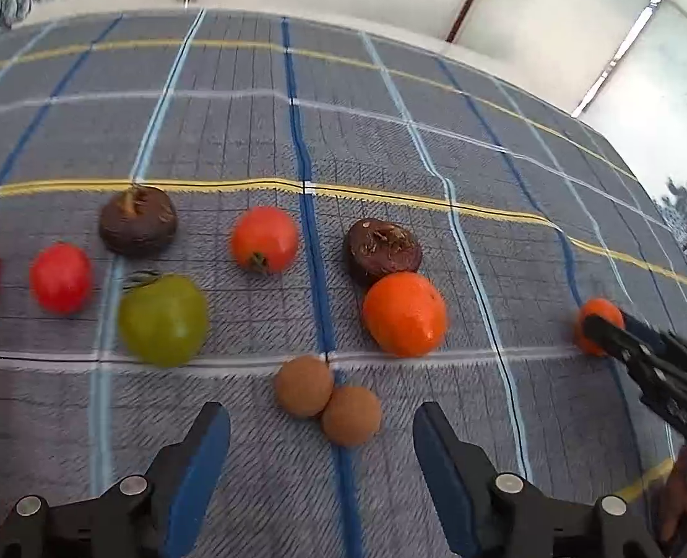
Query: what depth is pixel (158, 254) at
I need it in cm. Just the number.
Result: 17.6
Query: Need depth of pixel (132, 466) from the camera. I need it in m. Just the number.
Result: 0.121
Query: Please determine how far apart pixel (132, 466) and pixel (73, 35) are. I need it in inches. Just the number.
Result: 17.9
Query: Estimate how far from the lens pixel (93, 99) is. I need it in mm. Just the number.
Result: 230
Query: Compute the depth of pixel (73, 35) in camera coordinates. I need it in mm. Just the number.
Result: 287
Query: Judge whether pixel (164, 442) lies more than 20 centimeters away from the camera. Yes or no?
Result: No
